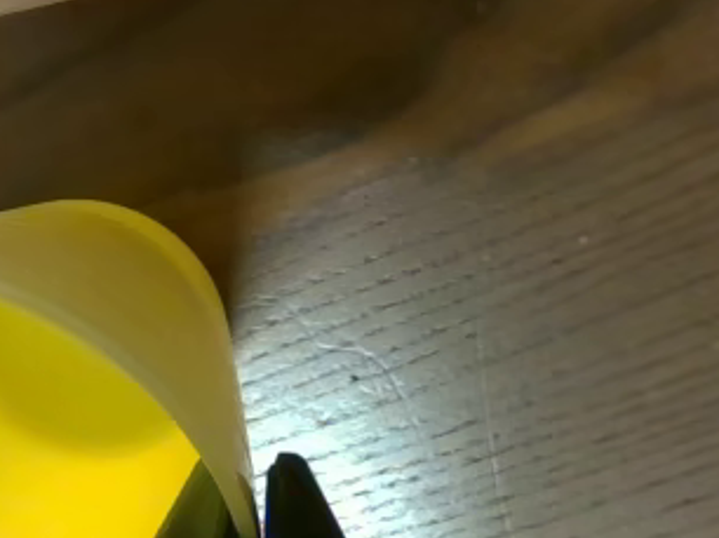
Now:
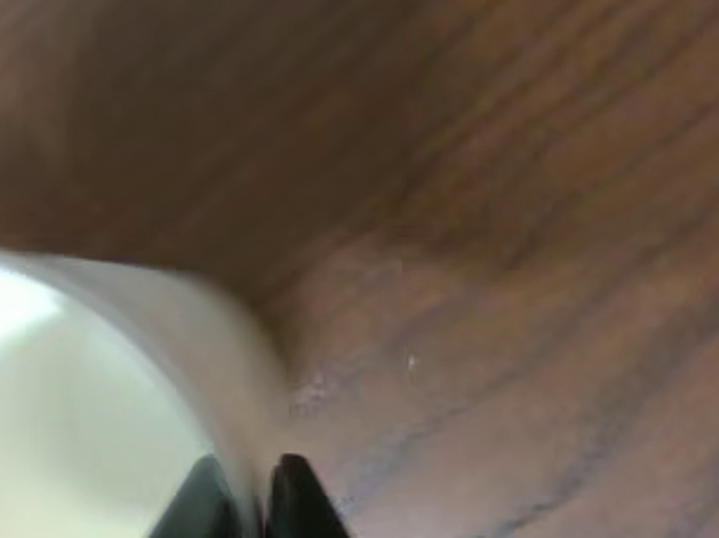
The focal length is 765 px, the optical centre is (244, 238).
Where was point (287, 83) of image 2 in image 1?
out of view
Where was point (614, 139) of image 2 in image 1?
out of view
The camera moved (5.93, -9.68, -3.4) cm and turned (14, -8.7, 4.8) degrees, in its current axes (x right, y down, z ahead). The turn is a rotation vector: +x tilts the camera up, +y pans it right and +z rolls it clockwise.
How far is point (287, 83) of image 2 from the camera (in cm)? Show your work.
Same point in image 1: out of view, so can't triangulate
Depth ≈ 16.5 cm
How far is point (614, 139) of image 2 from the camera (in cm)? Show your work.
Same point in image 1: out of view, so can't triangulate
Depth ≈ 14.7 cm
